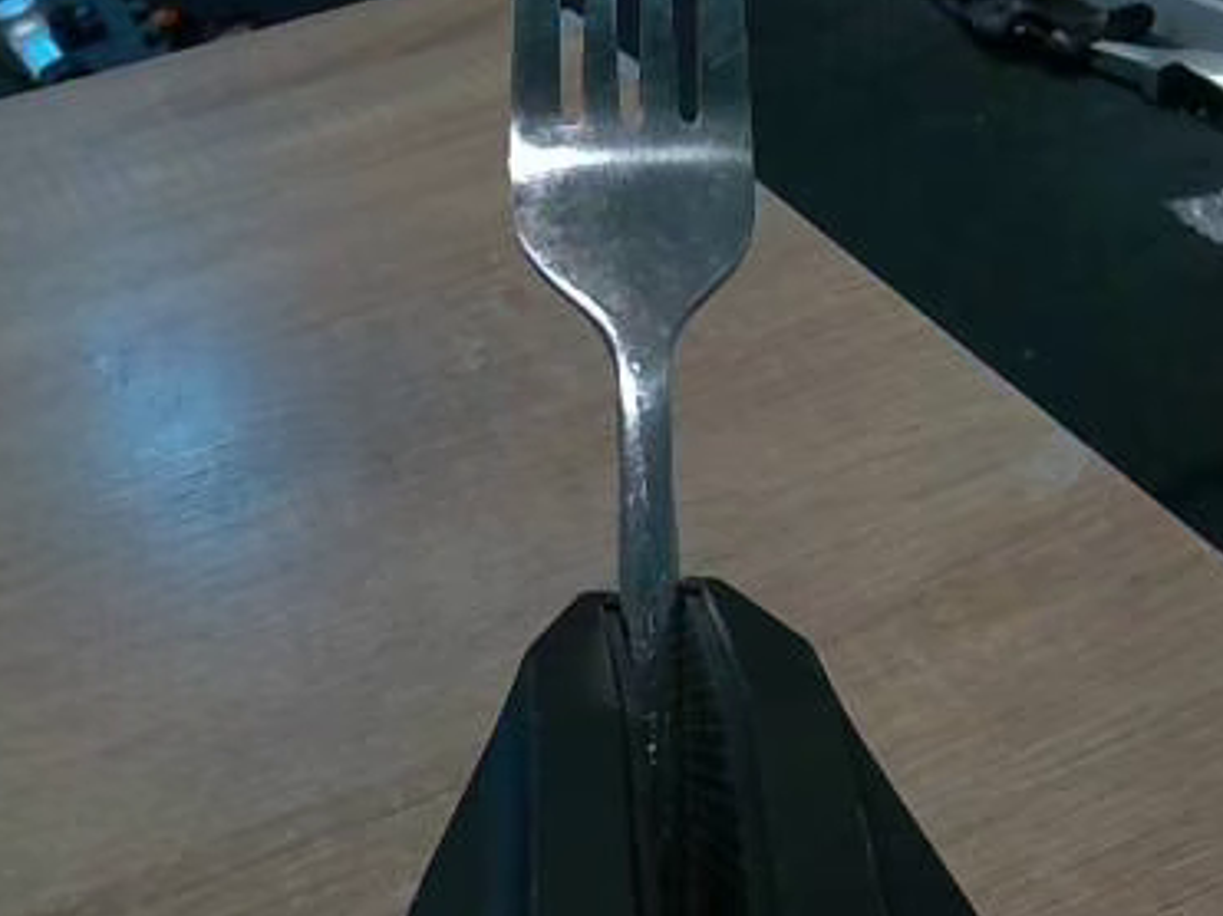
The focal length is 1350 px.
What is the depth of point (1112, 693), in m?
0.228
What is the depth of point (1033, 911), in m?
0.198
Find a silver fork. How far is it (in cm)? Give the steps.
Location: (634, 209)
Opposite edges: (515, 225), (749, 225)
Span in the image = 749 - 515 = 234 px
Physical span: about 2.2 cm
Distance from the camera = focal length * physical span / span in the image = 1350 * 2.2 / 234 = 12.7 cm
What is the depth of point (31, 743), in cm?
24.9
